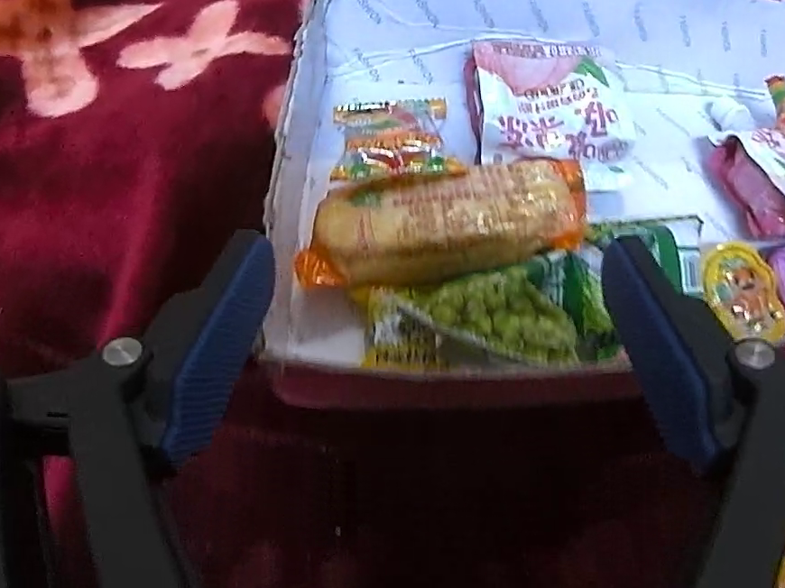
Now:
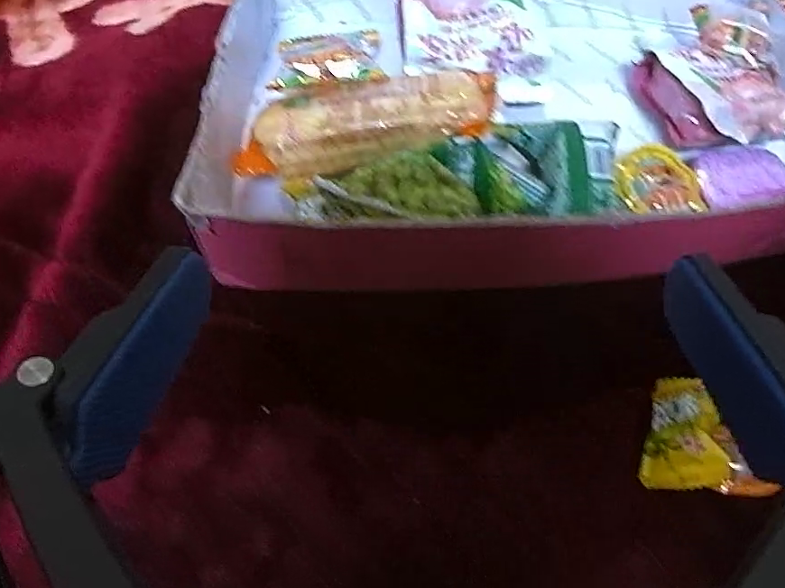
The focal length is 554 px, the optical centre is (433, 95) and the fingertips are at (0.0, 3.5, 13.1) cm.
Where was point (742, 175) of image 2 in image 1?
out of view
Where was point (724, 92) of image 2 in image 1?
out of view
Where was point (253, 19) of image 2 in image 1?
[308, 84]
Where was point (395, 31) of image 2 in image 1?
[462, 97]
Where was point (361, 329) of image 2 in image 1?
[438, 451]
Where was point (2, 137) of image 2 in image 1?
[21, 214]
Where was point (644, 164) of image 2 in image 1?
[728, 265]
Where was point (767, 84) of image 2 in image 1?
out of view
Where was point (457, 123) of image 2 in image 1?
[550, 234]
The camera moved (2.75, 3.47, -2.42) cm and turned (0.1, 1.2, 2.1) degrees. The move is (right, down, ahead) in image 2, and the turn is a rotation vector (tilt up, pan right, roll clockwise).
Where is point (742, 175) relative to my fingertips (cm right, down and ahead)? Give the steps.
Same point in image 1: out of view, so can't triangulate
Depth by eye ≈ 21.4 cm
Right of the camera ≈ 13.5 cm
Down from the camera ≈ 3.5 cm
Offset = (right, down, depth) - fingertips = (13.5, 3.5, 21.4) - (0.0, 3.5, 13.1) = (13.5, 0.0, 8.3) cm
Between the fingers? no
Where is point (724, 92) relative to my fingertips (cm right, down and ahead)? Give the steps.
Same point in image 1: out of view, so can't triangulate
Depth by eye ≈ 22.6 cm
Right of the camera ≈ 13.1 cm
Down from the camera ≈ -0.1 cm
Offset = (right, down, depth) - fingertips = (13.1, -0.1, 22.6) - (0.0, 3.5, 13.1) = (13.1, -3.6, 9.5) cm
Between the fingers? no
